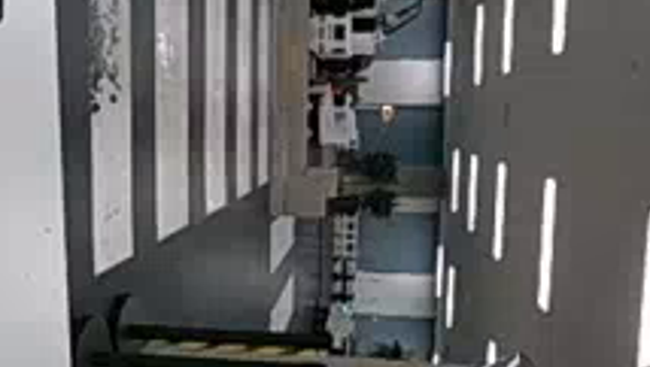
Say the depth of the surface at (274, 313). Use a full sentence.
Looking through the camera, the surface at (274, 313) is about 721.0 centimeters away.
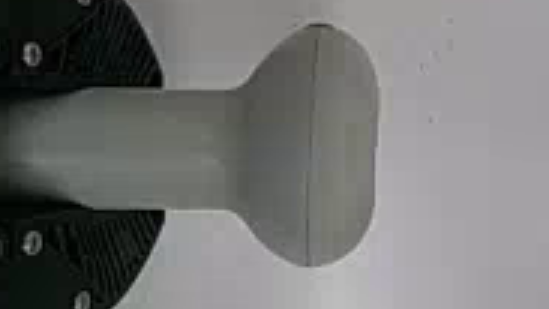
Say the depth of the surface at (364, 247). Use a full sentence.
Looking through the camera, the surface at (364, 247) is about 32.5 centimeters away.
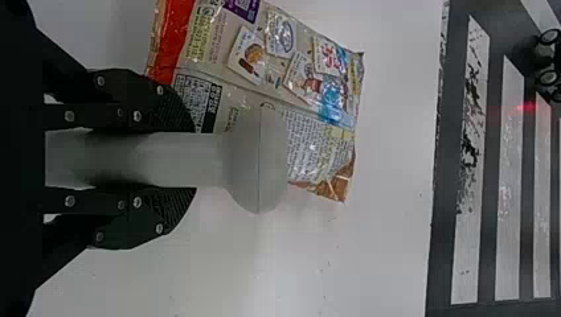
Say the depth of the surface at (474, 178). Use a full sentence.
Looking through the camera, the surface at (474, 178) is about 223.1 centimeters away.
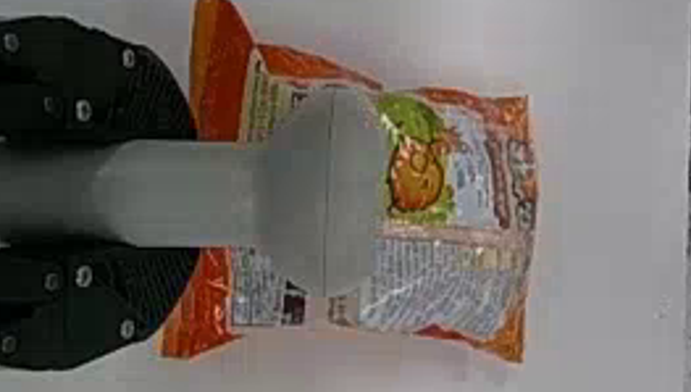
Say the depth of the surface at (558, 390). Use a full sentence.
Looking through the camera, the surface at (558, 390) is about 41.3 centimeters away.
